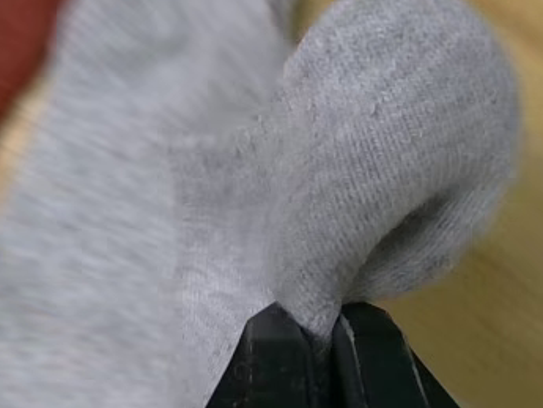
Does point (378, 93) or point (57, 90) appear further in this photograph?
point (57, 90)

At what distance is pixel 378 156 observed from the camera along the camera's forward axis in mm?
79

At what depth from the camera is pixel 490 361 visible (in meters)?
0.163

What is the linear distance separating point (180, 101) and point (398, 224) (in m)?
0.094

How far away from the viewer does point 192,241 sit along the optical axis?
0.124 metres

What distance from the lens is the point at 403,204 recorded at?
3.20 inches

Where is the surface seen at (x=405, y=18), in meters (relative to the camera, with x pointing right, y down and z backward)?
(0.018, -0.024, -0.083)

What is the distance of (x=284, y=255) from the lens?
84 millimetres

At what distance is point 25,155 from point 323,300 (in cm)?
12.3

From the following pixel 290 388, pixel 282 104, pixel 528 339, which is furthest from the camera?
pixel 528 339

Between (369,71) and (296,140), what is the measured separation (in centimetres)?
1.4

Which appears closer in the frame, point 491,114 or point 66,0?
point 491,114

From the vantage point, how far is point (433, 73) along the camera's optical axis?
0.081 meters

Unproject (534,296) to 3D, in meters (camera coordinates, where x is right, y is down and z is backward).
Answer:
(0.070, 0.025, -0.164)

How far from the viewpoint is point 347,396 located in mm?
71

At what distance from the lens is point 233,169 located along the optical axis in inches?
4.44

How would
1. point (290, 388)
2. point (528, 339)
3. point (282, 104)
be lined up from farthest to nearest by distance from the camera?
point (528, 339)
point (282, 104)
point (290, 388)

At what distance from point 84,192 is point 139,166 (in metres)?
0.017

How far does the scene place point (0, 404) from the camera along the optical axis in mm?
156

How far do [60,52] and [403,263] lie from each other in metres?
0.127

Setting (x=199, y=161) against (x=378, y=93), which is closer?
(x=378, y=93)

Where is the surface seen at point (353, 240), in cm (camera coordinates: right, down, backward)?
(1.1, 0.5, -8.0)

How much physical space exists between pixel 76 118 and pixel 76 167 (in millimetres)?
14
